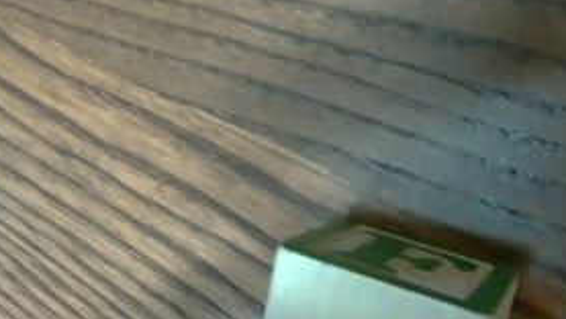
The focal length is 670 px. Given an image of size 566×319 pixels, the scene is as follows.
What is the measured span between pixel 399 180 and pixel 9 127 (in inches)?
3.61

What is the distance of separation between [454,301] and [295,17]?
5.9cm

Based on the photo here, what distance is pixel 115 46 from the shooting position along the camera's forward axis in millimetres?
137

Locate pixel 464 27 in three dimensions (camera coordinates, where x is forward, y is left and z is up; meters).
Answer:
(0.108, -0.029, 0.021)

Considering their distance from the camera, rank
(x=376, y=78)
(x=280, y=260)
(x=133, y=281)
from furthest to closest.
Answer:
(x=133, y=281)
(x=376, y=78)
(x=280, y=260)

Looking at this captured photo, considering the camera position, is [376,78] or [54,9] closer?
[376,78]

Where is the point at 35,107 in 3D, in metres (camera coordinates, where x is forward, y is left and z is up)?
(0.147, 0.056, 0.012)

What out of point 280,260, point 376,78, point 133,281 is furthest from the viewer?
point 133,281

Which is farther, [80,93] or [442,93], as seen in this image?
[80,93]

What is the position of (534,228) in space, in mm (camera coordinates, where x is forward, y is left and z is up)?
(105, -39, -11)

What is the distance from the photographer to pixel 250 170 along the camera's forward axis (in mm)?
125

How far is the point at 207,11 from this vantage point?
0.127 m

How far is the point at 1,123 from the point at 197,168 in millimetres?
55

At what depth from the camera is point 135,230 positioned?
137mm

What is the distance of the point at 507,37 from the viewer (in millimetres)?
106

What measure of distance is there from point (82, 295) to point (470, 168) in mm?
87

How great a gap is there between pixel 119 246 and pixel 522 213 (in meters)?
0.080

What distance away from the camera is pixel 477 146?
4.27 inches

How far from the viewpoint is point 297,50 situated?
4.73 inches

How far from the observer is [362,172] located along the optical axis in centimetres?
11.6

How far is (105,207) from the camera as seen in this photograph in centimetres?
14.0

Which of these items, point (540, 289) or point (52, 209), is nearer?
point (540, 289)

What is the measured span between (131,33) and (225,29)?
2.2 cm
